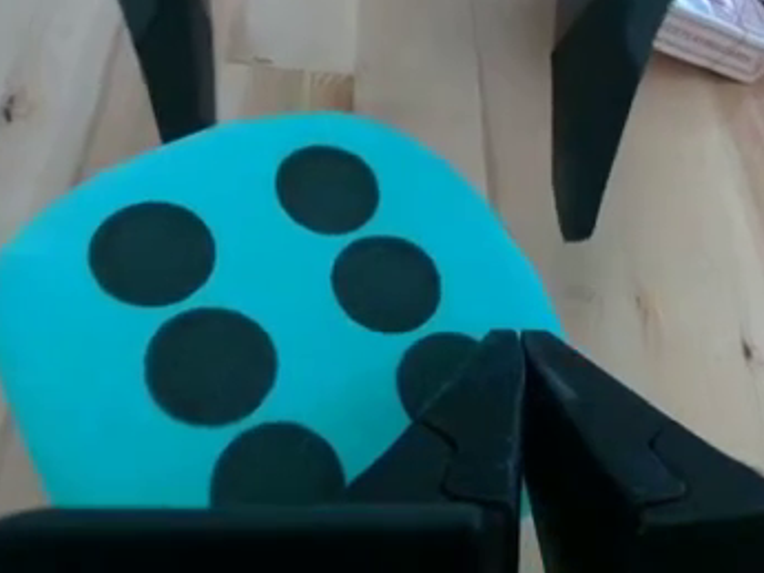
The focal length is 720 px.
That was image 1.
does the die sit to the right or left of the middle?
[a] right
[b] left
b
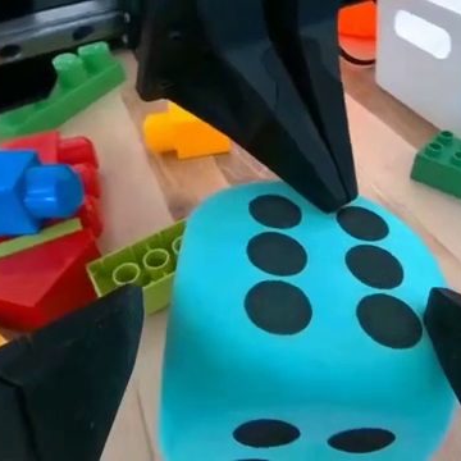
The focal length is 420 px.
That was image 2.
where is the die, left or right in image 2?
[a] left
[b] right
b
